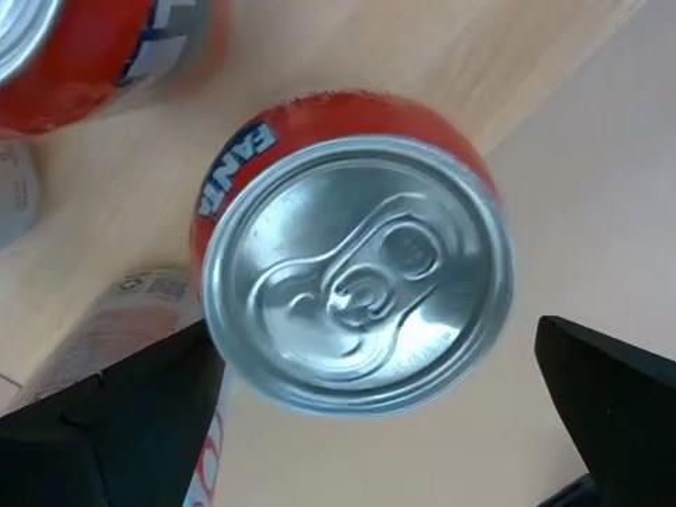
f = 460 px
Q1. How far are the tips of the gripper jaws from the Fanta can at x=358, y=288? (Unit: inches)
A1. 1.2 inches, roughly.

